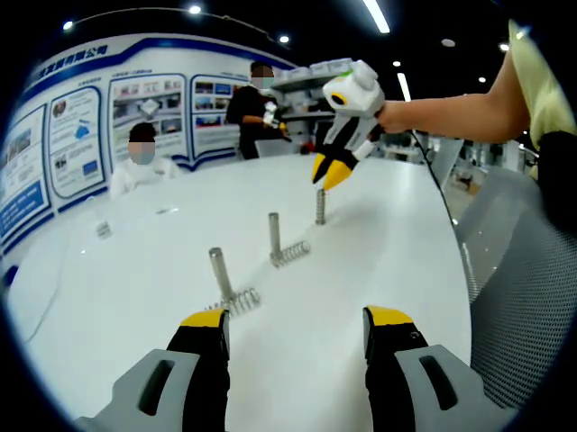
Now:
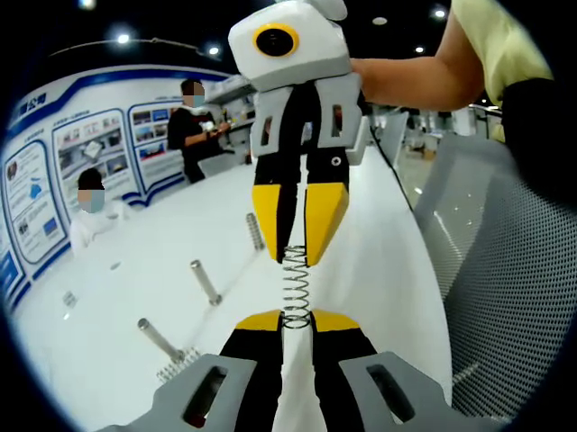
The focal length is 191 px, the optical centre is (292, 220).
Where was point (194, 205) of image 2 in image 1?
[250, 178]
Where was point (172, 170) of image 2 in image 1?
[225, 143]
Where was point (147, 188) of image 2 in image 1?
[196, 155]
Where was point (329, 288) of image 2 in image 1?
[380, 266]
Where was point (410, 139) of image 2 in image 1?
[459, 169]
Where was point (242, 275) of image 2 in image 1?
[303, 241]
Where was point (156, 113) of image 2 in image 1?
[219, 87]
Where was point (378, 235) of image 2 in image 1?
[422, 238]
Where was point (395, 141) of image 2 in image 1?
[446, 166]
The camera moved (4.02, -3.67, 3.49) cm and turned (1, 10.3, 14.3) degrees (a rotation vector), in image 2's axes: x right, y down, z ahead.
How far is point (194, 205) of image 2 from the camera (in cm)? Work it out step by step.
Same point in image 1: (250, 178)
Lens distortion: too large to triangulate
Depth ≈ 62.7 cm
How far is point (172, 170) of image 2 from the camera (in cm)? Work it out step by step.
Same point in image 1: (225, 143)
Lens distortion: too large to triangulate
Depth ≈ 207.9 cm
